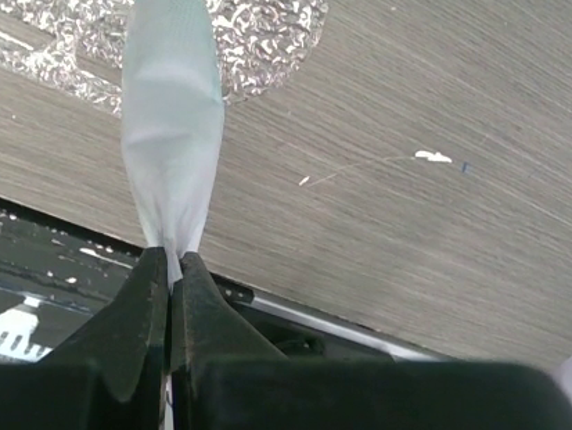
What depth would a depth sensor at the camera report for point x=385, y=76? Roughly is fine. Tell me briefly.
Roughly 384 millimetres from the viewpoint.
Looking from the camera, how much further away is point x=492, y=267 than point x=53, y=224? Roughly is fine. Tell me briefly.
133 millimetres more distance.
Range to point x=427, y=205? Roughly is fine. Tell me briefly.
It's 458 millimetres away.
Which of point x=507, y=269 and point x=208, y=143 is at the greater distance from the camera? Tell me briefly.
Point x=507, y=269 is the more distant one.
Estimate how far point x=427, y=205 lies from point x=385, y=76 in the physical scene. Roughly is fine. Tell me briefly.
Looks like 115 millimetres.
